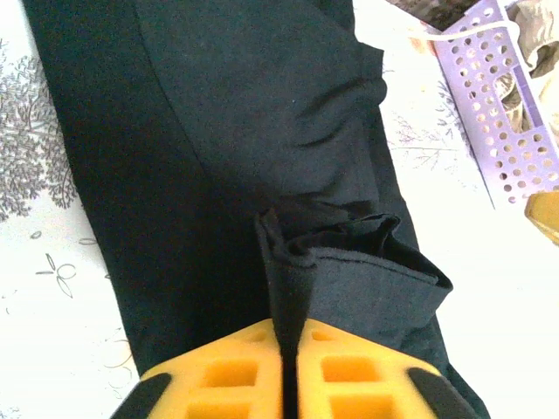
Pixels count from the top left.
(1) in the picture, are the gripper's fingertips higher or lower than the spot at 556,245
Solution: The gripper's fingertips are lower in the picture.
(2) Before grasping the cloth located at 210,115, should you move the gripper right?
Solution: No.
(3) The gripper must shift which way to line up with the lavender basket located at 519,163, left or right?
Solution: The lavender basket is positioned to the gripper's right.
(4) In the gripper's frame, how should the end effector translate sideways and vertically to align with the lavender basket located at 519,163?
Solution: Aligning the claw with the lavender basket located at 519,163 in the gripper's own frame takes 0.262 m right and 0.046 m down.
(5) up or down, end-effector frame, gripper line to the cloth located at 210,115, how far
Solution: According to the wrist camera, the cloth located at 210,115 sits relative to the claw's center line at 0.035 m up.
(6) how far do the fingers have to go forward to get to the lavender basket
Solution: For the fingertips to be even with the lavender basket, the arm must advance 0.294 m.
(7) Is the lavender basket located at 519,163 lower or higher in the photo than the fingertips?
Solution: The lavender basket located at 519,163 is higher in the photo.
